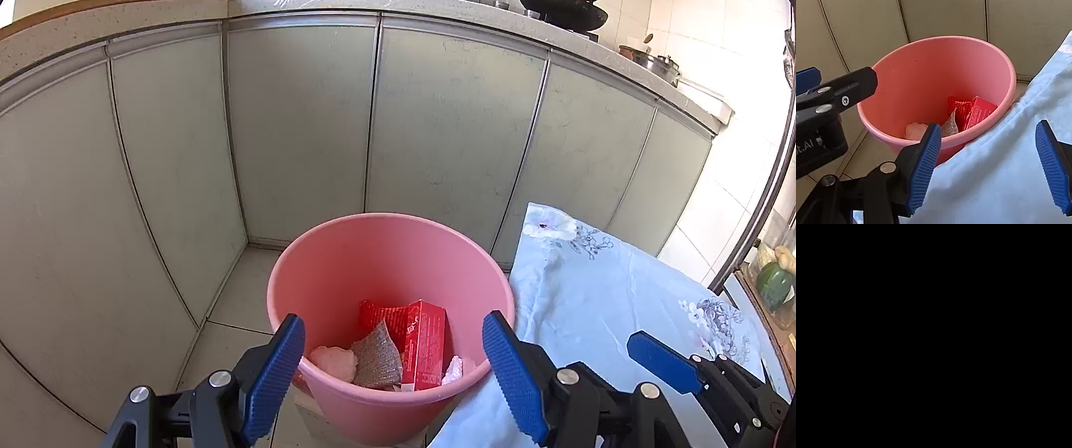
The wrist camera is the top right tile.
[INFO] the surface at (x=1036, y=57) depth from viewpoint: 74.6 centimetres
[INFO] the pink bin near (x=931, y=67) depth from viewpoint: 39.5 centimetres
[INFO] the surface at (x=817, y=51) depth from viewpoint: 56.3 centimetres
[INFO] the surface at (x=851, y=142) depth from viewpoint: 79.3 centimetres
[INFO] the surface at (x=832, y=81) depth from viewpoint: 11.1 centimetres
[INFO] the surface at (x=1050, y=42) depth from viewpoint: 67.0 centimetres
